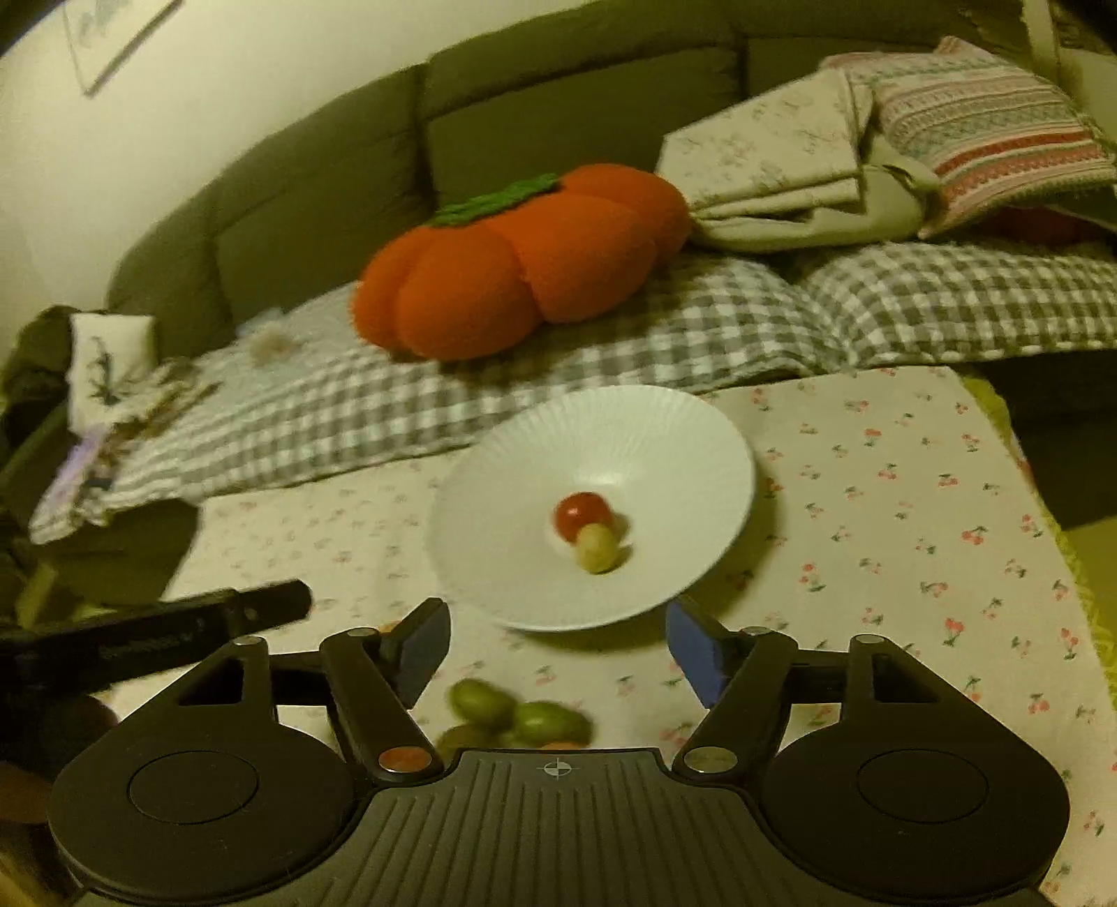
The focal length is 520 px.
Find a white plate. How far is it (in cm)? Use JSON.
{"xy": [661, 455], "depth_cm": 35.9}
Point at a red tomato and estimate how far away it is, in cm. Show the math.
Pixel: (583, 508)
Edge pixels: (554, 526), (607, 505)
Apparent size = sqrt((607 - 554)^2 + (526 - 505)^2) = 57 px
Actual size ≈ 3.6 cm
Distance from the camera = focal length * actual size / apparent size = 520 * 3.6 / 57 = 32.8 cm
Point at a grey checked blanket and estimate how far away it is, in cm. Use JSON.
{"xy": [711, 322], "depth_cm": 42.6}
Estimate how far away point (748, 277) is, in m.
0.473
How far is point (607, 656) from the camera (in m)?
0.278
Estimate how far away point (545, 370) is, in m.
0.451
